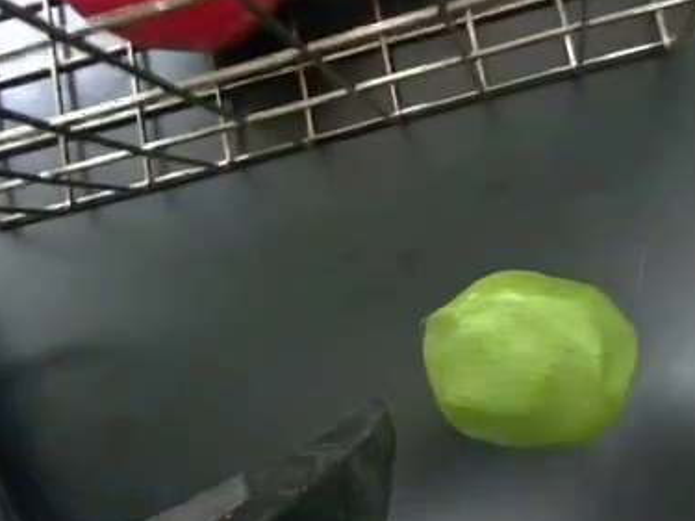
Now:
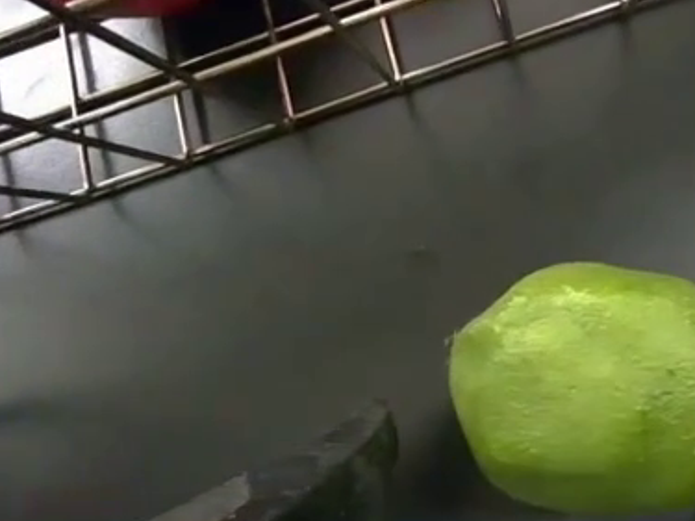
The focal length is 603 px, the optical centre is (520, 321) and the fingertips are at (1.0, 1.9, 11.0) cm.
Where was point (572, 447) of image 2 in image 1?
[503, 397]
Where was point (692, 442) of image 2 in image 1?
[582, 398]
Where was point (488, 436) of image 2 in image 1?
[447, 387]
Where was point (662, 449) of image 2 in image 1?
[563, 402]
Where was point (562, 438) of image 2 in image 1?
[496, 391]
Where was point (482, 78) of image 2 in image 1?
[464, 116]
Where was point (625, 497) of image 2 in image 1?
[539, 434]
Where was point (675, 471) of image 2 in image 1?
[572, 418]
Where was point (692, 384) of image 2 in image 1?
[583, 360]
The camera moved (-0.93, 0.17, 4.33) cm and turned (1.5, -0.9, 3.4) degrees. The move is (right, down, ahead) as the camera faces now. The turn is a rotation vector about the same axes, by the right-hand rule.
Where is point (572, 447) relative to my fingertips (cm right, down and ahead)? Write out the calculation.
In image 1: (503, 397)
Lens distortion: small
Without the rotation = (503, 397) rotated by (-1.5, 0.9, -3.4) degrees = (517, 414)
Parallax in x = 517 - 572 = -55 px
Pixels from centre = 517 - 520 = -3 px
Depth = (focal length * move right - pixels from centre * move ahead) / parallax = (603 * (-0.93) - (-3) * 4.33) / (-55) = (-560.79 - (-12.99)) / (-55) = -547.8 / (-55) = 10.0 cm
Right of the camera = (x - centre x) * depth / focal length = (572 - 520) * 10.0 / 603 = 0.9 cm
Down from the camera = (y - centre y) * depth / focal length = (447 - 321) * 10.0 / 603 = 2.1 cm
Offset = (right, down, depth) - fingertips = (0.9, 2.1, 10.0) - (1.0, 1.9, 11.0) = (-0.1, 0.2, -1.0) cm
Between the fingers? yes
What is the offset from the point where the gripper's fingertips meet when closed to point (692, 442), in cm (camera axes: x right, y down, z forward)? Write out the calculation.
In image 1: (582, 398)
Lens distortion: small
Without the rotation = (582, 398) rotated by (-1.5, 0.9, -3.4) degrees = (597, 410)
Parallax in x = 597 - 692 = -95 px
Pixels from centre = 597 - 520 = 77 px
Depth = (focal length * move right - pixels from centre * move ahead) / parallax = (603 * (-0.93) - 77 * 4.33) / (-95) = (-560.79 - 333.41) / (-95) = -894.2 / (-95) = 9.4 cm
Right of the camera = (x - centre x) * depth / focal length = (692 - 520) * 9.4 / 603 = 2.7 cm
Down from the camera = (y - centre y) * depth / focal length = (442 - 321) * 9.4 / 603 = 1.9 cm
Offset = (right, down, depth) - fingertips = (2.7, 1.9, 9.4) - (1.0, 1.9, 11.0) = (1.7, 0.0, -1.6) cm
Between the fingers? yes
